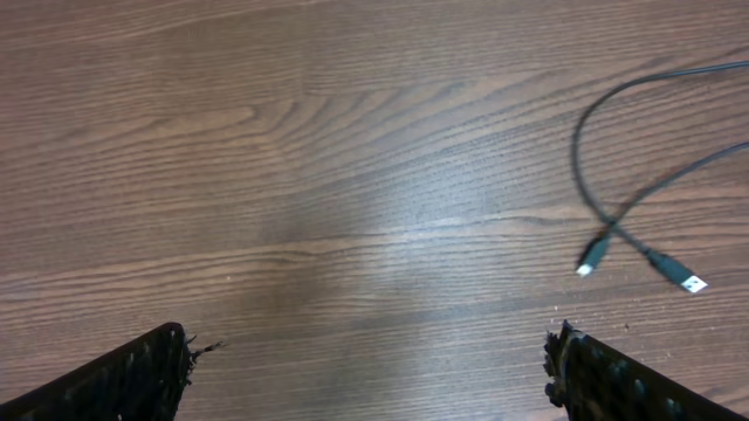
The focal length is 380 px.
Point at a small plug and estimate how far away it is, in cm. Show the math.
Pixel: (667, 264)
Edges: (648, 252), (700, 289)
Size in pixels = √((700 - 648)² + (289 - 252)²) = 64 px
True size ≈ 5.2 cm
Depth = focal length · true size / size in pixels = 380 · 5.2 / 64 = 30.9 cm
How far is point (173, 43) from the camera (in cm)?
33.8
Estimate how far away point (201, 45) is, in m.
0.338
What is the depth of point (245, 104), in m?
0.332
